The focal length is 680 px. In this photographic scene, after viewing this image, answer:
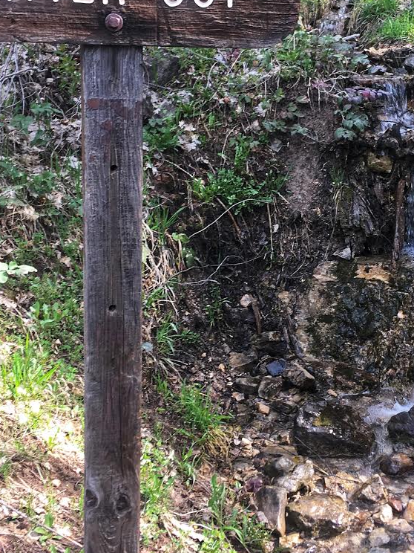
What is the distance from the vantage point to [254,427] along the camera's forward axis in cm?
439

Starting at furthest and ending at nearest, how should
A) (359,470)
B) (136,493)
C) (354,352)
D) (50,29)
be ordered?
1. (354,352)
2. (359,470)
3. (136,493)
4. (50,29)

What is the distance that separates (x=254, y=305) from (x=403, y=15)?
11.2 feet

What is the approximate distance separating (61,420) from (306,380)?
5.91ft

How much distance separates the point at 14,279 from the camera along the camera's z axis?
424 cm

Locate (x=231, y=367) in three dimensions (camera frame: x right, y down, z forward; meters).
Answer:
(0.18, 0.63, 4.80)

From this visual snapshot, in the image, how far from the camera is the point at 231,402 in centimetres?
455

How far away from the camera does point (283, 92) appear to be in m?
5.52

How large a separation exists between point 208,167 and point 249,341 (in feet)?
4.48

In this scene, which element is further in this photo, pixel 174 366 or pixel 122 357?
pixel 174 366

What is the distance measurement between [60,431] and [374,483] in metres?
1.81

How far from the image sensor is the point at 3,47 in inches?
223

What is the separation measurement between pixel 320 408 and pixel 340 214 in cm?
162

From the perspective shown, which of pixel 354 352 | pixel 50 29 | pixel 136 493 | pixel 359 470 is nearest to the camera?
pixel 50 29

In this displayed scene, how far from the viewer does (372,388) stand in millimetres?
4691

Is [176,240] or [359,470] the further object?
[176,240]

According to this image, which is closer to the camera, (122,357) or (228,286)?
(122,357)

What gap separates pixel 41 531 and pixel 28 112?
3383 mm

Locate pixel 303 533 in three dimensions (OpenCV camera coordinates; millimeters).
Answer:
(513, 1347, 3637)

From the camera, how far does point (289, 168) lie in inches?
212

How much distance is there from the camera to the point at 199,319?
4.88 m

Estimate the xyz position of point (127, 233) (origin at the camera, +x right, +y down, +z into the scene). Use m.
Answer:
(-0.21, -0.12, 1.89)

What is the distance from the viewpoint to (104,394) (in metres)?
1.97
